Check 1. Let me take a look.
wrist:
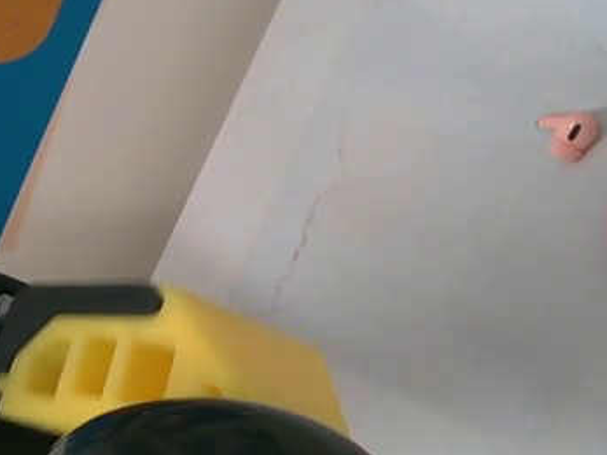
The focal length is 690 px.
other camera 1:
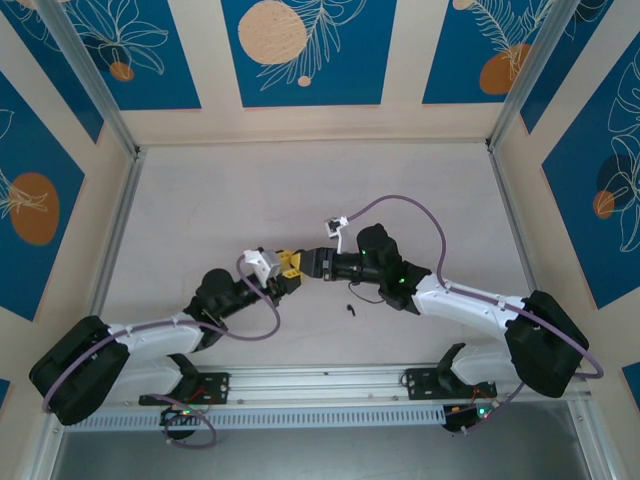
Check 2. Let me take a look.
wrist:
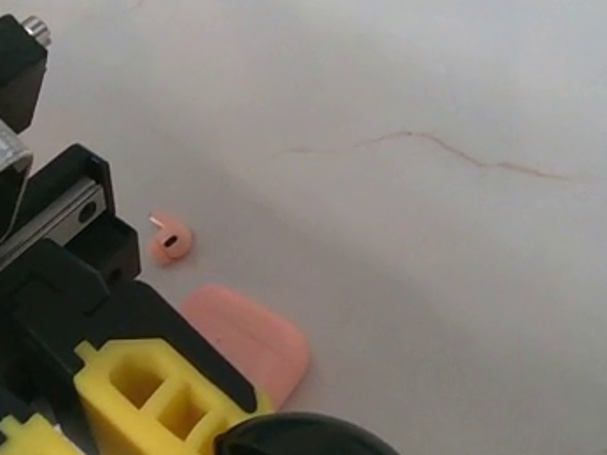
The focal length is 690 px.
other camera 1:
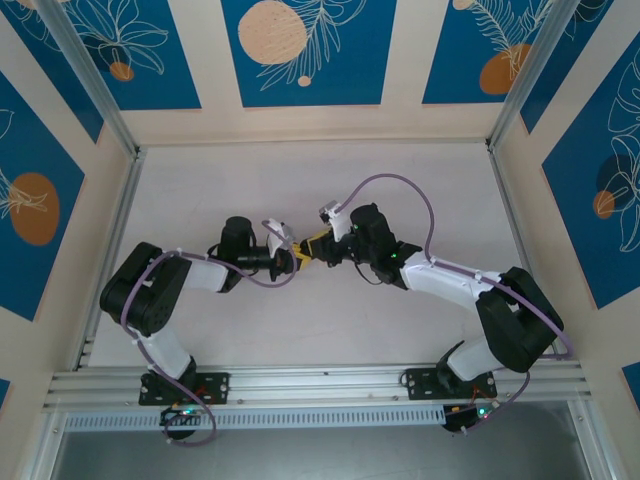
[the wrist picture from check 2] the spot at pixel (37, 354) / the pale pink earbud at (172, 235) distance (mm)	180
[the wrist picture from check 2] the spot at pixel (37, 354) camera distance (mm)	126
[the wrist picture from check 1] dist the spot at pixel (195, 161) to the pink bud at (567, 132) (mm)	436
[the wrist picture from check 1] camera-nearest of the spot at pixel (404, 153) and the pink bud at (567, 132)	pink bud at (567, 132)
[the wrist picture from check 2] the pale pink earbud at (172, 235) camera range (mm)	305
